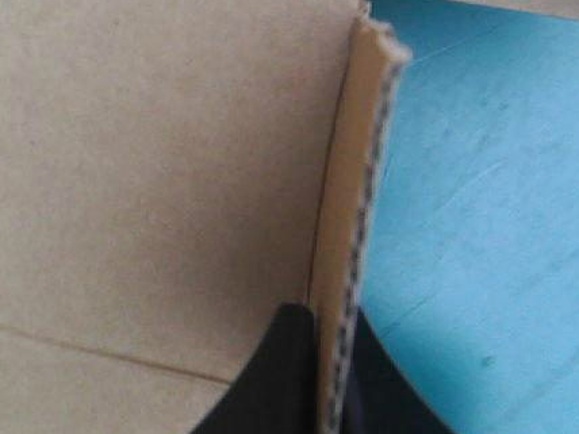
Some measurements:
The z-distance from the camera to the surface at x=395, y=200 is 22 cm.
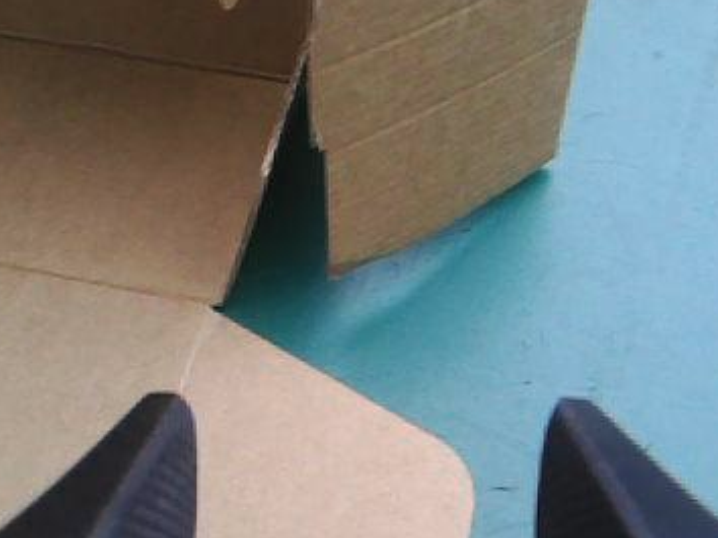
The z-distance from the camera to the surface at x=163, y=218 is 36 cm.
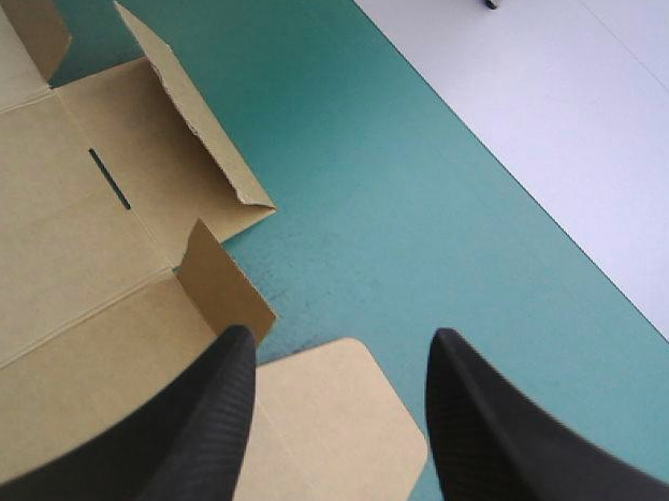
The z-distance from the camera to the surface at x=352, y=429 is 44 cm.
